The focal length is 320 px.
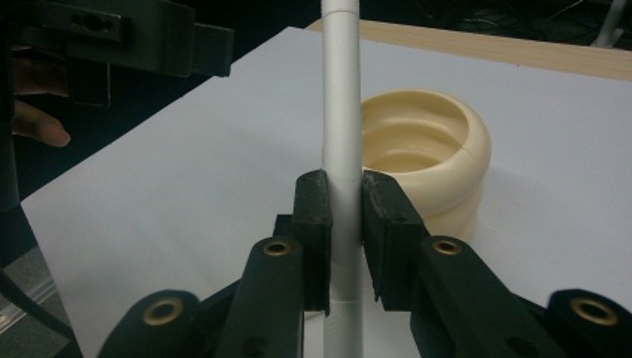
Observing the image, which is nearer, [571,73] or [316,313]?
[316,313]

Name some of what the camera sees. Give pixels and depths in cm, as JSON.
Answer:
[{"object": "white pen", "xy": [342, 112], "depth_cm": 8.9}]

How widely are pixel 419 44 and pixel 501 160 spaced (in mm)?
278

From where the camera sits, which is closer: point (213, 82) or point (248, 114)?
point (248, 114)

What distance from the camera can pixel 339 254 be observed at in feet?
0.30

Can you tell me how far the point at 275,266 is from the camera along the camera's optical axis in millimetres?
60

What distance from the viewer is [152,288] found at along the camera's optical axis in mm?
273

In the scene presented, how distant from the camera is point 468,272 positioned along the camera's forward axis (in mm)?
58

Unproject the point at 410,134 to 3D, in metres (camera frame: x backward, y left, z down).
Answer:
(-0.246, -0.073, -0.034)

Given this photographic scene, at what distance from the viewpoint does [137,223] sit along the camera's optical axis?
0.33 metres

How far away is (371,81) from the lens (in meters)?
0.41

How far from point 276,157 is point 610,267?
0.934ft

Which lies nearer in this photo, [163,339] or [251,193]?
[163,339]

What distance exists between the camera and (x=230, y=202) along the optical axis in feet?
1.06

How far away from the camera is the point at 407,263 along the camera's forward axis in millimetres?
71

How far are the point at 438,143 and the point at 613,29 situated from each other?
1.45 m

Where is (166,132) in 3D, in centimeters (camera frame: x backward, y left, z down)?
(-43.6, 20.1, -6.4)

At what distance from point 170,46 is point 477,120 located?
0.541ft
